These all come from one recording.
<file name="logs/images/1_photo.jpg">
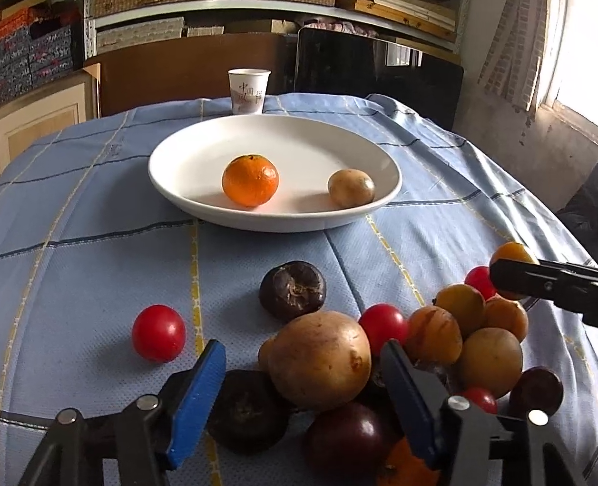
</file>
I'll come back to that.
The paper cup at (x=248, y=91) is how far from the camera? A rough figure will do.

roughly 45 cm

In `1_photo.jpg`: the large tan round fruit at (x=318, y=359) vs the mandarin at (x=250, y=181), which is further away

the mandarin

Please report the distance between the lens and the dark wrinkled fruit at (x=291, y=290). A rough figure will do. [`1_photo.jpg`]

roughly 17 cm

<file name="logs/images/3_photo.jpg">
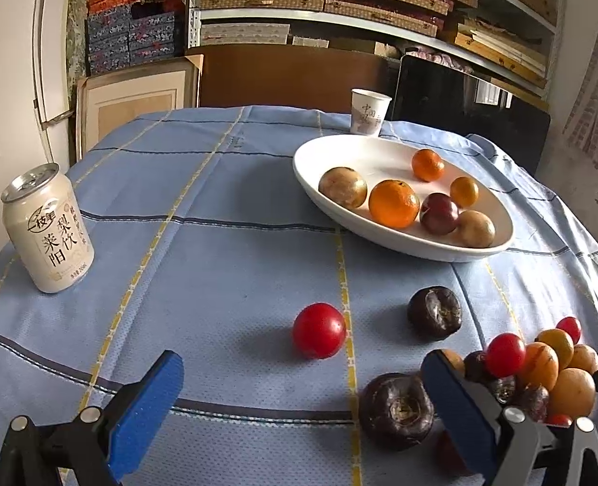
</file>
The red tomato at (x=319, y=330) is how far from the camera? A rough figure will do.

roughly 15 cm

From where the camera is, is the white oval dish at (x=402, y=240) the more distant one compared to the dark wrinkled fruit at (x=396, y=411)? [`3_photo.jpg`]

yes

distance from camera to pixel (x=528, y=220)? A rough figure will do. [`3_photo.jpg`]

roughly 36 cm

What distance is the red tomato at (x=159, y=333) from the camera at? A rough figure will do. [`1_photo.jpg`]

roughly 14 cm

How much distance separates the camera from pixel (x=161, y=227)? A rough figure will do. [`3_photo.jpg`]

roughly 25 cm

